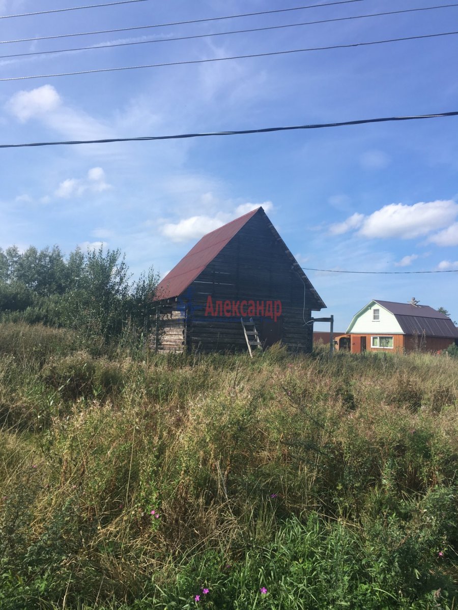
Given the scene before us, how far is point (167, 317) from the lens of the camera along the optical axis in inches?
765

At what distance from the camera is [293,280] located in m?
19.5

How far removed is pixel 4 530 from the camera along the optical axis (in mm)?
2836

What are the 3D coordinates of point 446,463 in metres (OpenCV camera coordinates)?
(2.38, 1.74, 4.68)

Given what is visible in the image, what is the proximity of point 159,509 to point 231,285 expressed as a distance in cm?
1489

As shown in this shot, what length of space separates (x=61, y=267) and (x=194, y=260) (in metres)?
19.9

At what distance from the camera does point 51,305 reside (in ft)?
77.1

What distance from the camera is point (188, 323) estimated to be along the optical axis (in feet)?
56.4

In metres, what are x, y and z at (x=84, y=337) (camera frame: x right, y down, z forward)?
(-3.67, 0.82, 10.77)

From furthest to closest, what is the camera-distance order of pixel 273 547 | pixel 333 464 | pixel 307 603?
pixel 333 464
pixel 273 547
pixel 307 603

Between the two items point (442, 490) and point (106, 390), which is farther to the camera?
point (106, 390)

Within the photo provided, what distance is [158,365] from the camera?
8992 millimetres

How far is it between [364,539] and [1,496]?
10.0 feet

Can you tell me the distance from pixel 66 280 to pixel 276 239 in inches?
922

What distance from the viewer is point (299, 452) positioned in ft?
15.1

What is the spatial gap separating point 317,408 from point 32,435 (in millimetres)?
3676

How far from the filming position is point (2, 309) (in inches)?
987

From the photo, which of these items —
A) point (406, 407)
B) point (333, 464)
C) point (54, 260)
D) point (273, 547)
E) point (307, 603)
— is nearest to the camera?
point (307, 603)

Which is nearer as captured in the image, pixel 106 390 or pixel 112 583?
pixel 112 583

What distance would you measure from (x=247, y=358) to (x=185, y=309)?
20.7ft

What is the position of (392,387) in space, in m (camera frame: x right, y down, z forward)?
(3.22, 1.63, 8.39)

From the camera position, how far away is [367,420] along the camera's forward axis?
5488 mm

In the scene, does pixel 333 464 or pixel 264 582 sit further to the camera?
pixel 333 464
